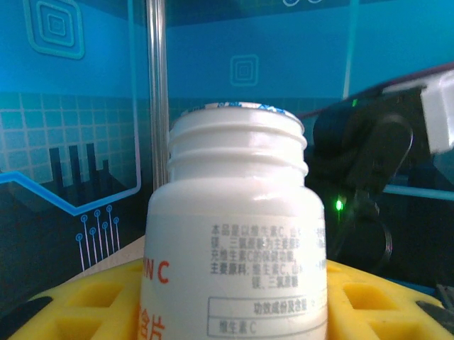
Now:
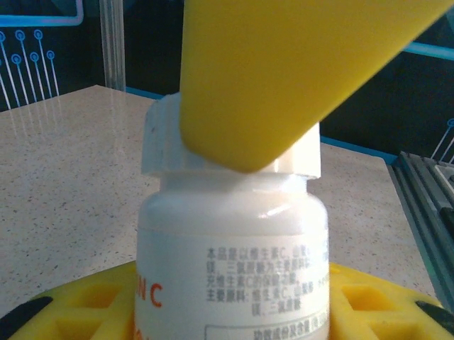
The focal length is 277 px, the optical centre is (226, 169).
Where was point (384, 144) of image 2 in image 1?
[416, 276]
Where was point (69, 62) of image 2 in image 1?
[129, 221]
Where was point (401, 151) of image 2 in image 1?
[436, 284]
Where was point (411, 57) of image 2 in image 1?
[416, 200]
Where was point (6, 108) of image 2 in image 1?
[81, 270]
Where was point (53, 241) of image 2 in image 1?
out of view
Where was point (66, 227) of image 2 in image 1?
out of view
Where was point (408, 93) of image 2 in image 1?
[424, 229]
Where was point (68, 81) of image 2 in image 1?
[126, 237]
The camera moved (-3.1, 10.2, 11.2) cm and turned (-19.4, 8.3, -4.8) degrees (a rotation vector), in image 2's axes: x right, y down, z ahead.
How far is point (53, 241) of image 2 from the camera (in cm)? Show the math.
In image 1: out of view, so can't triangulate
Depth: about 27.4 cm
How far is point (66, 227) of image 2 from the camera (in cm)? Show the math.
In image 1: out of view, so can't triangulate
Depth: about 29.3 cm
